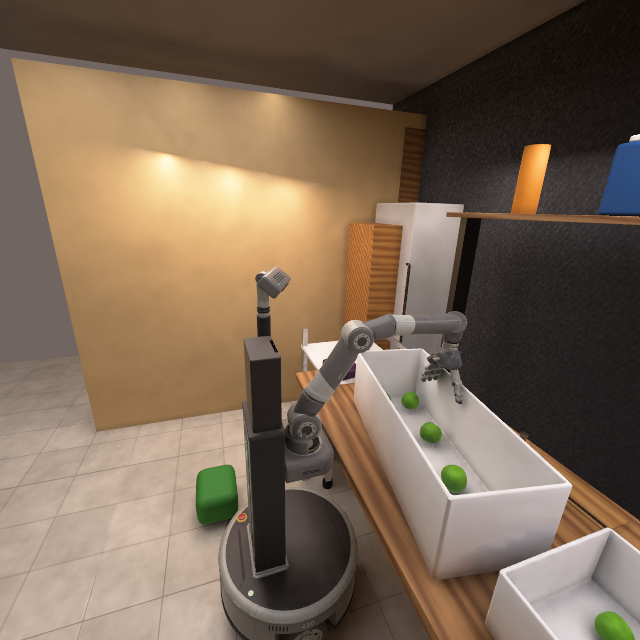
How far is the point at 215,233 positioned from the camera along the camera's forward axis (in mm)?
2293

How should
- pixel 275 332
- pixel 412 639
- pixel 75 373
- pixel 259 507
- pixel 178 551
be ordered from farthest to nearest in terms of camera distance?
pixel 75 373
pixel 275 332
pixel 178 551
pixel 412 639
pixel 259 507

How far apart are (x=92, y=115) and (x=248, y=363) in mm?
1904

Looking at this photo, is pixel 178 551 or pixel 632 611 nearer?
pixel 632 611

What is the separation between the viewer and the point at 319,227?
8.247ft

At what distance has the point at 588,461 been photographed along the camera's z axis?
158.1cm

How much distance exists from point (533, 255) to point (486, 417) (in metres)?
1.10

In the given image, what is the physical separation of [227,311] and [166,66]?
1747mm

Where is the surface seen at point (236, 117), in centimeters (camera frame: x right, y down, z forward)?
(-54.2, -131.4, 211.6)

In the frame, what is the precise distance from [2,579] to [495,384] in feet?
9.01

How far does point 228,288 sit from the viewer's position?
8.008 feet

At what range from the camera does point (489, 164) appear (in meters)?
2.00

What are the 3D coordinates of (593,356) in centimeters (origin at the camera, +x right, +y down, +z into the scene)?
(127.9, 17.1, 152.5)

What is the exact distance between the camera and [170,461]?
220.2cm

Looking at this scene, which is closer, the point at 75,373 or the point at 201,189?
the point at 201,189

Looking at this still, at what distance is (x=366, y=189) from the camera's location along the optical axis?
2.54 m

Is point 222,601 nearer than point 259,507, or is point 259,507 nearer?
point 259,507

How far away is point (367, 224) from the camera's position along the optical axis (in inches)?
90.03

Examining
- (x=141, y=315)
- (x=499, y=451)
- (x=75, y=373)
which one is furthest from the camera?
(x=75, y=373)

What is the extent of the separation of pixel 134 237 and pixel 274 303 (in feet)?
3.45

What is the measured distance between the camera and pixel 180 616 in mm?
1372

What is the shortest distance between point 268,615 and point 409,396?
1.00 meters

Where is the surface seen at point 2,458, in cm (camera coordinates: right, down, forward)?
(-212.8, 92.8, 218.5)
